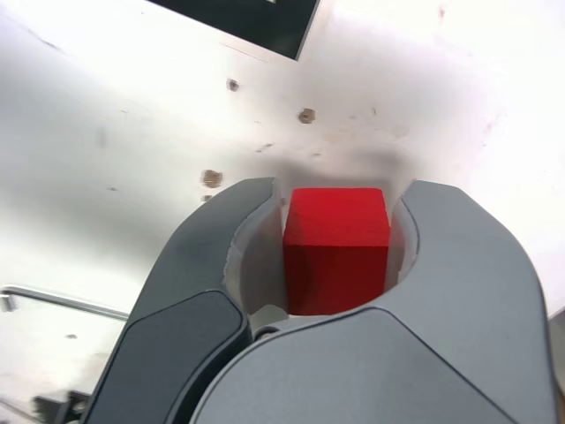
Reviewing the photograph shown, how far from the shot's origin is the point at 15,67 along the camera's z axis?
0.169 m

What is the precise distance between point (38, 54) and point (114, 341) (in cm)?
24.6

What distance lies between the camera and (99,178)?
20.5cm

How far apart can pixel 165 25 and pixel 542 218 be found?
220 mm

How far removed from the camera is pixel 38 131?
0.623 ft

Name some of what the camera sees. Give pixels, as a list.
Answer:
- red cube (336, 250)

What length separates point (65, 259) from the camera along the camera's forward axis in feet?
0.824

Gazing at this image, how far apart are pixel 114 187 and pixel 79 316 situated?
0.505ft

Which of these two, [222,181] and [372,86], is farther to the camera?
[222,181]

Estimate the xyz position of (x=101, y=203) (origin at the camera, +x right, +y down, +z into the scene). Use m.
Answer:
(-0.113, -0.006, 0.216)

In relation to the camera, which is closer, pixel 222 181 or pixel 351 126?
pixel 351 126

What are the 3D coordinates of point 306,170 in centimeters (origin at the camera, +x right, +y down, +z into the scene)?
(1.5, -2.3, 18.8)

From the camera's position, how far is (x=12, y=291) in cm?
28.1

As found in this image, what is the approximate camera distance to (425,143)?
17.2 centimetres

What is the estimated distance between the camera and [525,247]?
204 mm

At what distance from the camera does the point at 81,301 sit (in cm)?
28.1

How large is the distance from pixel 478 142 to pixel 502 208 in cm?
4.6

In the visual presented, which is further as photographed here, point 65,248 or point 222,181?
point 65,248
